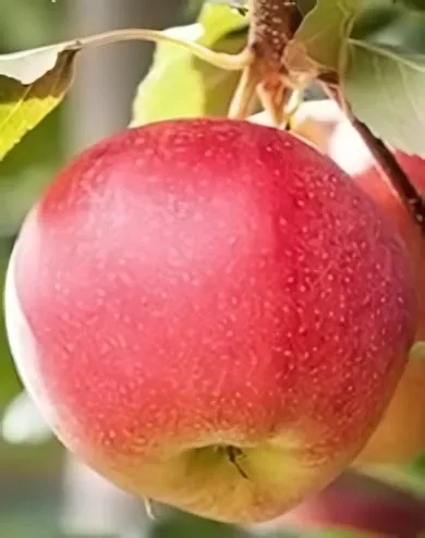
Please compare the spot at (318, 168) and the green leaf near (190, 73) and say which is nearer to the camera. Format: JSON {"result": "spot at (318, 168)"}
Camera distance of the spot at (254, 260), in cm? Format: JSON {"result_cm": 36.1}
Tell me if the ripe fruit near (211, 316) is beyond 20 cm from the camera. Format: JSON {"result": true}
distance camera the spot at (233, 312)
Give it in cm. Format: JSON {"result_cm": 35.9}
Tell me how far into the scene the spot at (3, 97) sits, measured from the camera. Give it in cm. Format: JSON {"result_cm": 41.2}
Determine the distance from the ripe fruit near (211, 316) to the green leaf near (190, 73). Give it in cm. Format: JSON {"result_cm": 10.6}
